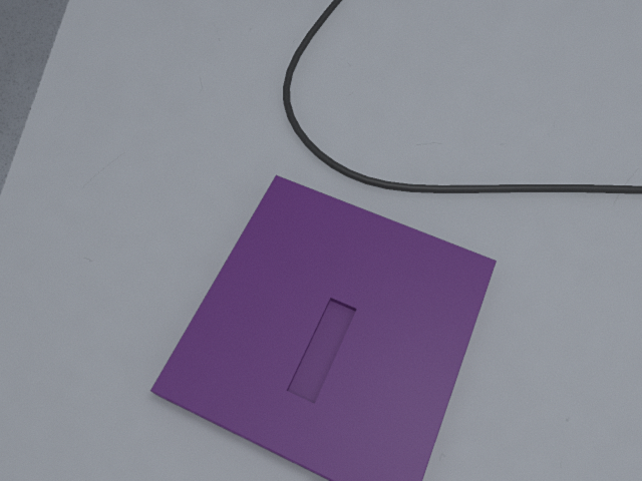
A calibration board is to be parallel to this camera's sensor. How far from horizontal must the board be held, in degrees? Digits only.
26
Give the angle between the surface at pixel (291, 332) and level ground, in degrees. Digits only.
0
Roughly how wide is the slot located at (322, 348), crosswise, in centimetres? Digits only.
1.4
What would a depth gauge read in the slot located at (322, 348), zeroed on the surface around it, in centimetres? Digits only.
0.5
